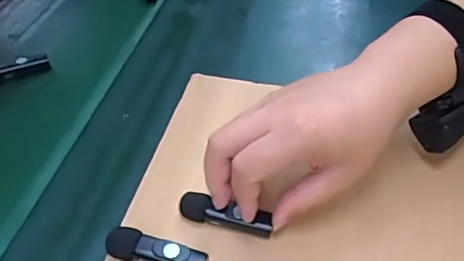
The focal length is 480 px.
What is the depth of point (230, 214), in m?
0.32
